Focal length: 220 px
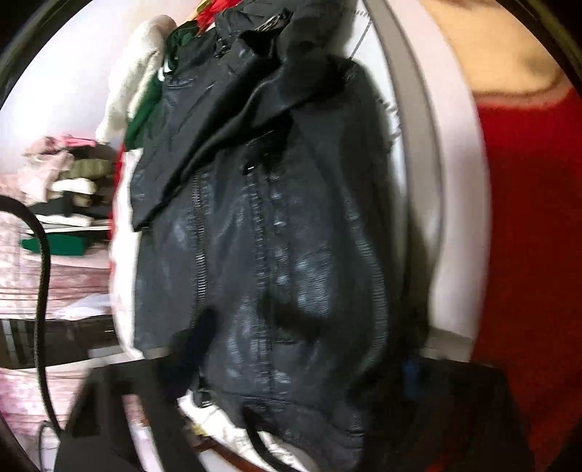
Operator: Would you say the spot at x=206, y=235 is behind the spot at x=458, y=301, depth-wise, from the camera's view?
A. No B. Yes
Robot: B. Yes
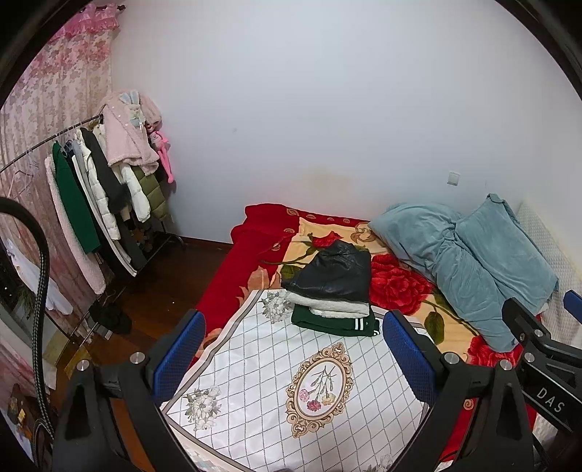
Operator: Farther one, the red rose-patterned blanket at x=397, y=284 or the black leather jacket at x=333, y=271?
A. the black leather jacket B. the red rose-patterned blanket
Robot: B. the red rose-patterned blanket
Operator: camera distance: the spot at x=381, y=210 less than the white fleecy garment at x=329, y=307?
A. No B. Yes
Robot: A. No
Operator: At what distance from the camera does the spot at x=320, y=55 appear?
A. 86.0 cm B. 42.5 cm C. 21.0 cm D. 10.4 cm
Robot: A. 86.0 cm
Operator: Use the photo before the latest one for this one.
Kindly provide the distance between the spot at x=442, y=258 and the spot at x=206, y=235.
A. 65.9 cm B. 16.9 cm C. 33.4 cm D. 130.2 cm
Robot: B. 16.9 cm
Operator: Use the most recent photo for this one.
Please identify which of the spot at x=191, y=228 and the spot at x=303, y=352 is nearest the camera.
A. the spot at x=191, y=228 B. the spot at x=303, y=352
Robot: B. the spot at x=303, y=352
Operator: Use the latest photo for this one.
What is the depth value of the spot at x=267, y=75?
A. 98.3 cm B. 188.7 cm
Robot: A. 98.3 cm
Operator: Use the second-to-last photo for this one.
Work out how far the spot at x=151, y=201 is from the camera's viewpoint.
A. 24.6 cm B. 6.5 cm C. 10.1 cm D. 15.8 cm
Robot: A. 24.6 cm
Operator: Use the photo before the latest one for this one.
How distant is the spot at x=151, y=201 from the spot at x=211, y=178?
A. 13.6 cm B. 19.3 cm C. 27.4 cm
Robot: A. 13.6 cm
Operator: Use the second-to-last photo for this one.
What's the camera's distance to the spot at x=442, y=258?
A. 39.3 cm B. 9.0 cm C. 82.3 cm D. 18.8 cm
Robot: B. 9.0 cm
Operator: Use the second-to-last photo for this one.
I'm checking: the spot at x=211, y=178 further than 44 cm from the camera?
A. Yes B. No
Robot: B. No
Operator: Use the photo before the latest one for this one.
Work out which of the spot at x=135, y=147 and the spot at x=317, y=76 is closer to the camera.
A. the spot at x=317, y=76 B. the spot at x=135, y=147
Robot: A. the spot at x=317, y=76
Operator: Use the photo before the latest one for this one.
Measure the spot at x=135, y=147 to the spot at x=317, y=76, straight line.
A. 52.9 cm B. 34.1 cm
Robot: A. 52.9 cm
